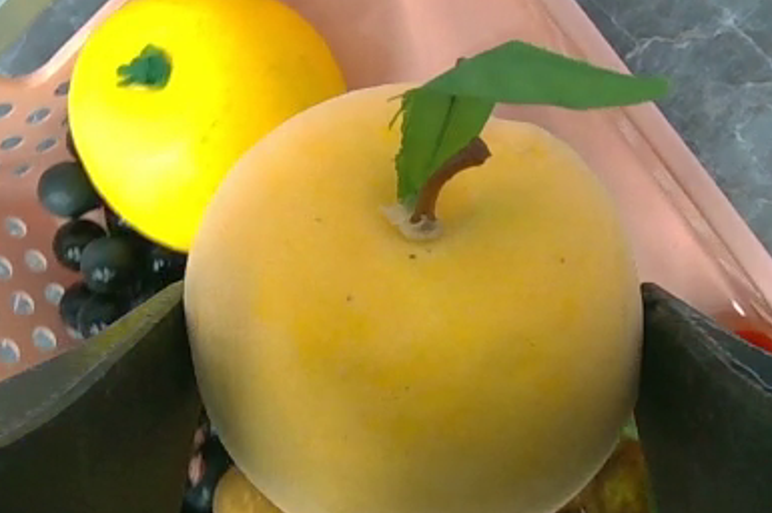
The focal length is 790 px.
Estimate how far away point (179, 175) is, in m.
0.207
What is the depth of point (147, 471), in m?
0.113
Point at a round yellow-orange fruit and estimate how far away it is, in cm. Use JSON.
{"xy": [420, 391], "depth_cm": 10.3}
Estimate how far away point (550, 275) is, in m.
0.108
